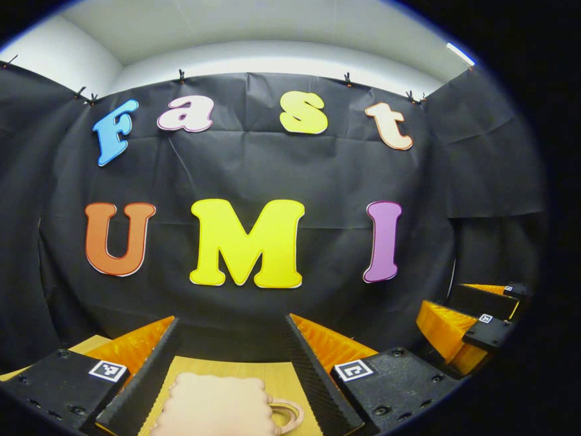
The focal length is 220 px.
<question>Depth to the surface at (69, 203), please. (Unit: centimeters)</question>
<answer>44.5</answer>
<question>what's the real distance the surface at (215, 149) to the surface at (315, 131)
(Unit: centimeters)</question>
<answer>34.4</answer>
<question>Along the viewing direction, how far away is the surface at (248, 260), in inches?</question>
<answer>21.8</answer>
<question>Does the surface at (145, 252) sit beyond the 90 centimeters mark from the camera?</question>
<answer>no</answer>
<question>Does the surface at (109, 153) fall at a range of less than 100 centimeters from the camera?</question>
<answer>yes</answer>
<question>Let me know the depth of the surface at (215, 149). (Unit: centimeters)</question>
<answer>58.8</answer>
